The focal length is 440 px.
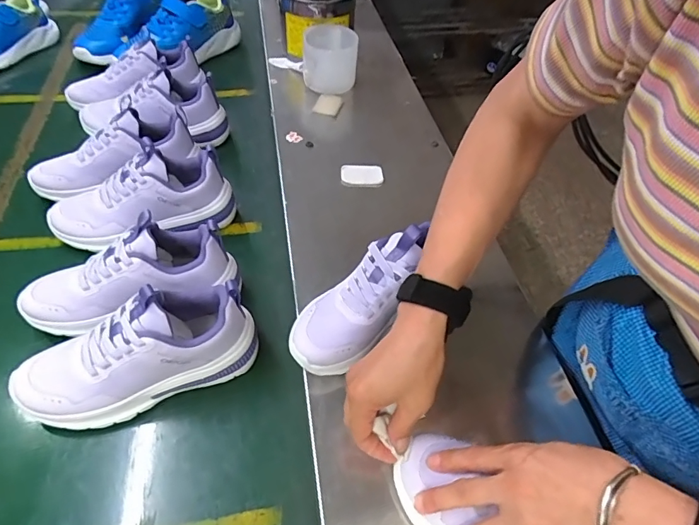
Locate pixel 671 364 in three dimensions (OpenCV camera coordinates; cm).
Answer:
(25.3, 8.0, 34.6)

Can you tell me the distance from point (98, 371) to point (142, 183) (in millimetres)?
223

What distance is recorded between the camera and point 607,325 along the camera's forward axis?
39.1cm

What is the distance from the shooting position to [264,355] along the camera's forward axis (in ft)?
1.545

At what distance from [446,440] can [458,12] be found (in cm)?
203.4

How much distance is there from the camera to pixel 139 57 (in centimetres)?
68.4

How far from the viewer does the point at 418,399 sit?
0.335 meters

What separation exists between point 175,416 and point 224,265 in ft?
0.513

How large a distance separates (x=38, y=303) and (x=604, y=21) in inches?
20.69

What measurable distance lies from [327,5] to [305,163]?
30.5 cm

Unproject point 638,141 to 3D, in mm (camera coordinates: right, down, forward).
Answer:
(159, -67, 242)

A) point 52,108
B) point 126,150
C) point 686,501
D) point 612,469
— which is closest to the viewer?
point 686,501

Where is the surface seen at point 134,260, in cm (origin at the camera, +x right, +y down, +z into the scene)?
(-20.6, -0.2, 42.2)

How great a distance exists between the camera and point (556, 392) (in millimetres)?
477

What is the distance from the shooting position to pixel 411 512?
1.150 feet

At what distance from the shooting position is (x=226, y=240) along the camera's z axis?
57.9 cm

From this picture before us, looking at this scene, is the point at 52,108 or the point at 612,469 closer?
the point at 612,469

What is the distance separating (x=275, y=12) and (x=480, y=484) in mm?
913

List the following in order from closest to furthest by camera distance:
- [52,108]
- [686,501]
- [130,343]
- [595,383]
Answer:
[686,501]
[130,343]
[595,383]
[52,108]

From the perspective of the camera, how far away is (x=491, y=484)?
0.304m

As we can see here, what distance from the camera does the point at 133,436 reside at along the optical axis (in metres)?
0.411

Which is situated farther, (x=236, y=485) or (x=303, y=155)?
(x=303, y=155)

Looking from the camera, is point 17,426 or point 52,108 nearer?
point 17,426
